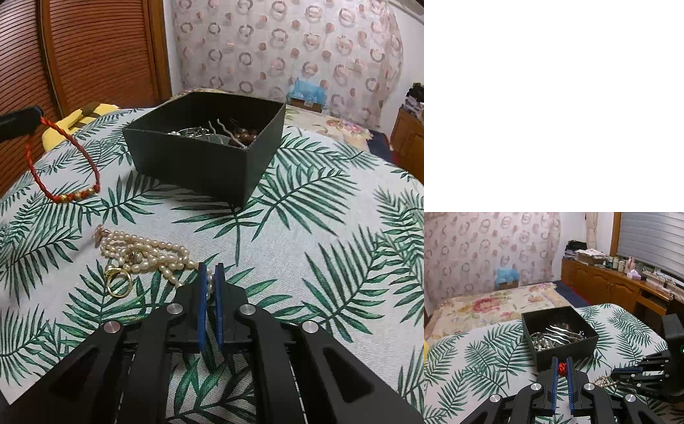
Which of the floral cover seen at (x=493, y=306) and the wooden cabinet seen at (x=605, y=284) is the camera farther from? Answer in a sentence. The wooden cabinet lies farther out.
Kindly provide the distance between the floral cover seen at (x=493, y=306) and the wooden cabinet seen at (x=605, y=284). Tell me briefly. Straight line: 127.2 centimeters.
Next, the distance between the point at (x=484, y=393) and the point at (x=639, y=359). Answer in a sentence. It comes to 33.7 centimeters.
